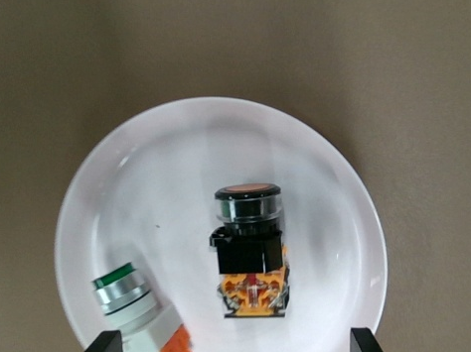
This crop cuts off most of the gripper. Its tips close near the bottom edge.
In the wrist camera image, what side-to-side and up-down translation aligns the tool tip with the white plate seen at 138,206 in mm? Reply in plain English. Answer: 61mm left and 46mm up, then it's aligned.
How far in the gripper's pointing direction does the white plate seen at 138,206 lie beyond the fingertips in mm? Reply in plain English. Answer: 67mm.
